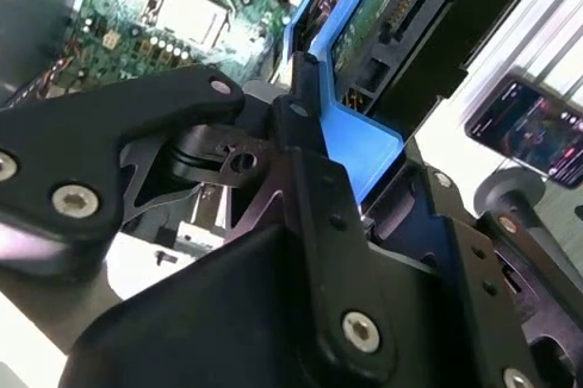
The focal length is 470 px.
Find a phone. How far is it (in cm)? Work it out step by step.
Position in the image: (523, 123)
Opposite edges: (526, 166), (562, 101)
Apparent size = √((562 − 526)² + (166 − 101)²) = 74 px
Actual size ≈ 7.9 cm
Depth = focal length × actual size ÷ apparent size = 470 × 7.9 ÷ 74 = 50.2 cm
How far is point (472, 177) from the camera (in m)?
0.533
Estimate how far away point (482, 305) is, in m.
0.081
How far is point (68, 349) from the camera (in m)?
0.061
